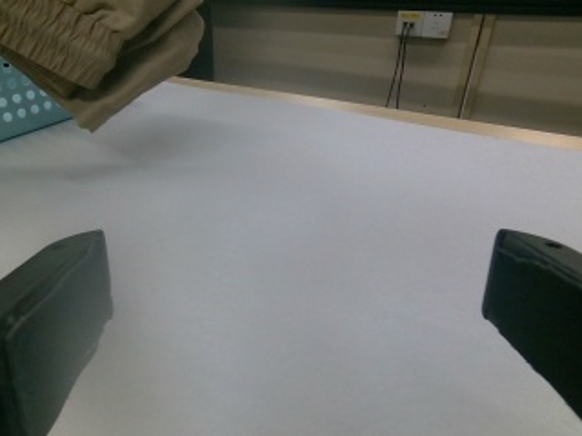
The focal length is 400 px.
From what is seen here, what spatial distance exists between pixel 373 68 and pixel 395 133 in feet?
3.895

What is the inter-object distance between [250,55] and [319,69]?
0.327 metres

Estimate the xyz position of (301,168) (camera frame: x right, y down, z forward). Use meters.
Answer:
(0.008, -0.043, 0.342)

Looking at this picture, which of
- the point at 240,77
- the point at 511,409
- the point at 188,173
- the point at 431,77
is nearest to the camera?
the point at 511,409

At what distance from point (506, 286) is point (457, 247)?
172 mm

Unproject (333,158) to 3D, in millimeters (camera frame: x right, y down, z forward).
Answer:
(38, -53, 359)

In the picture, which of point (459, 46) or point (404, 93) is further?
point (404, 93)

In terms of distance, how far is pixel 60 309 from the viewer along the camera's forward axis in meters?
0.066

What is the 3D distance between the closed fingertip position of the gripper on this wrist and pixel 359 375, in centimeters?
9.3

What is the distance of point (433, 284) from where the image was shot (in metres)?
0.225

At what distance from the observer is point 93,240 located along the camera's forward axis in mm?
81

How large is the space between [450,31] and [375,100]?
13.01 inches

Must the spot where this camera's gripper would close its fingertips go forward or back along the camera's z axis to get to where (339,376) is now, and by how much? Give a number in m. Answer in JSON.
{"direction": "forward", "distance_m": 0.061}

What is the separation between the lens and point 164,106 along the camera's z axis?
0.483 metres

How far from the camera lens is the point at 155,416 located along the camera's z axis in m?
0.154

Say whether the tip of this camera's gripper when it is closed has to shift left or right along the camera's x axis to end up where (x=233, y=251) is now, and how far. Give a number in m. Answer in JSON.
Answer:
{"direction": "left", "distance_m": 0.036}

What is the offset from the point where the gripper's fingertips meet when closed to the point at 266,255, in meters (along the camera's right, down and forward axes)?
(-0.016, 0.016, 0.130)

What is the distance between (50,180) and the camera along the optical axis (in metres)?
0.317

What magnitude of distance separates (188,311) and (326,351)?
0.073m

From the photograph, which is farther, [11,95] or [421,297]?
[11,95]

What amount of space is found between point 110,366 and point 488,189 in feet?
0.942

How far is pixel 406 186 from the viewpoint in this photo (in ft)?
1.042

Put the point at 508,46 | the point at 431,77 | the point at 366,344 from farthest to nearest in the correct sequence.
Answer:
the point at 431,77 > the point at 508,46 > the point at 366,344

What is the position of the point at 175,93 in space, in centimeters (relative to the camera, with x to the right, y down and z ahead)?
(-15.8, -17.0, 52.7)

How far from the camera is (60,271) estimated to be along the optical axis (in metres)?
0.069

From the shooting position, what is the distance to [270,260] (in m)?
0.238
